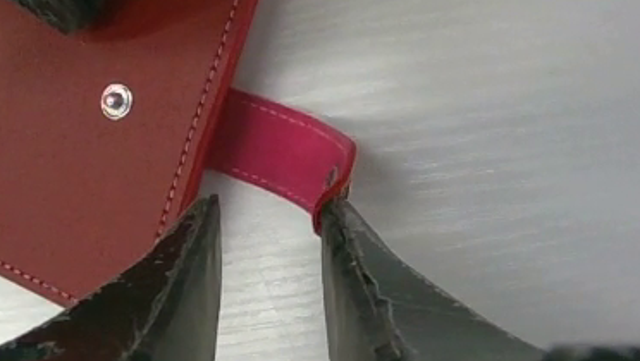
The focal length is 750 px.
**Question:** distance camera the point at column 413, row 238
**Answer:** 17.5 centimeters

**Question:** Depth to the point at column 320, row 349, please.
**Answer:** 18.3 centimeters

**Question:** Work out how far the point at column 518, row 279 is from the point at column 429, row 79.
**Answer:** 4.9 centimeters

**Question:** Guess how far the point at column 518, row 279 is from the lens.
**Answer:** 16.9 centimeters

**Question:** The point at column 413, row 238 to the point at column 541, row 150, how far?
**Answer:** 3.5 centimeters

